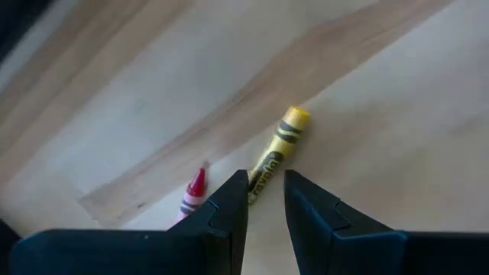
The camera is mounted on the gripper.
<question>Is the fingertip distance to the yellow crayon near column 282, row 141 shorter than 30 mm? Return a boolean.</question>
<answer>true</answer>
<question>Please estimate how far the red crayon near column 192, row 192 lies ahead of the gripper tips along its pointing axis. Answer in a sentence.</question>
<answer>The approach depth from the fingertips to the red crayon near column 192, row 192 is about 6 mm.</answer>
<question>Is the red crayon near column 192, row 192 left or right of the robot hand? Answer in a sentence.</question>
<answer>With the gripper as reference, the red crayon near column 192, row 192 sits to the left.</answer>
